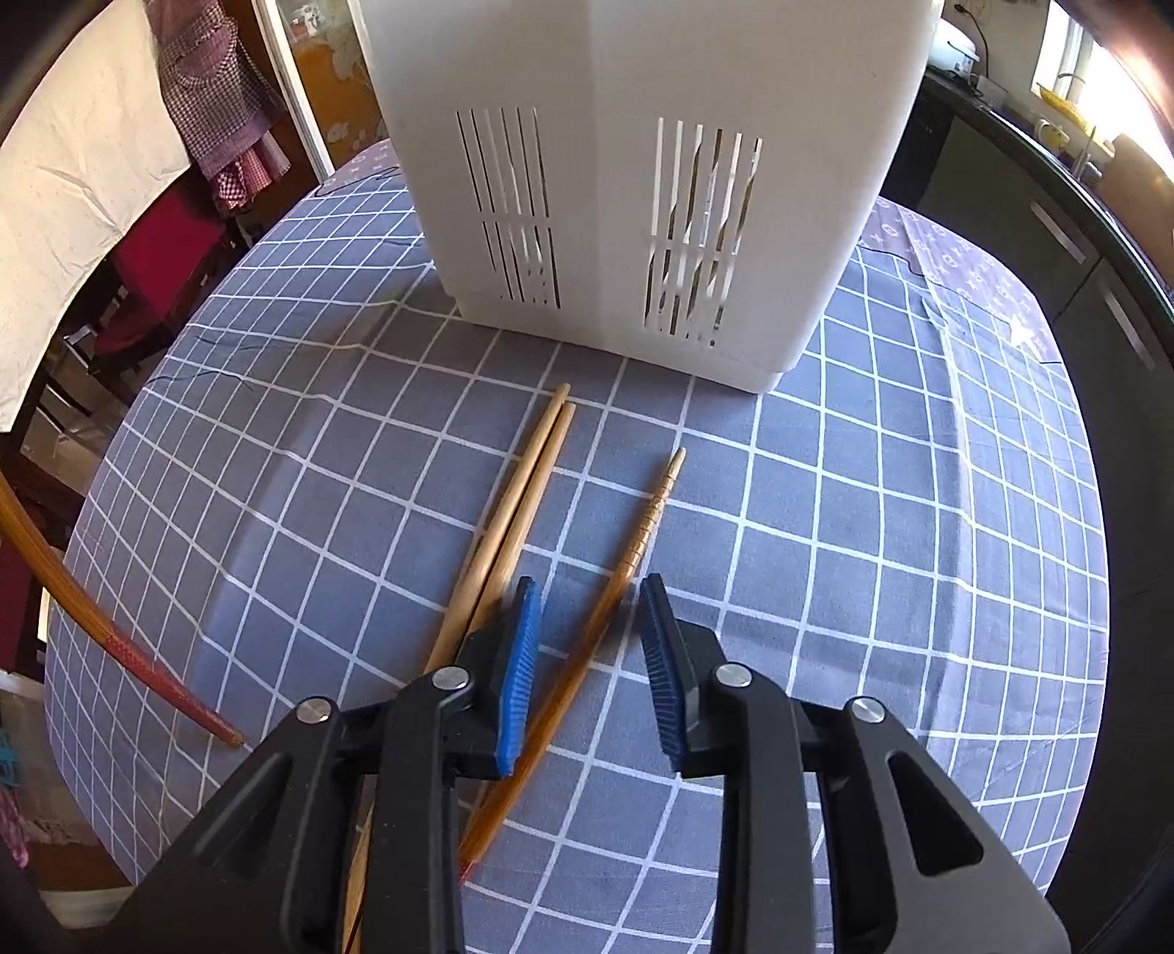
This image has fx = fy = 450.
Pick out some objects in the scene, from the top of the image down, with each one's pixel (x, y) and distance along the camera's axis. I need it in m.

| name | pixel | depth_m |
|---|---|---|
| wooden chopstick | [464, 602] | 0.126 |
| wooden chopstick | [484, 823] | 0.101 |

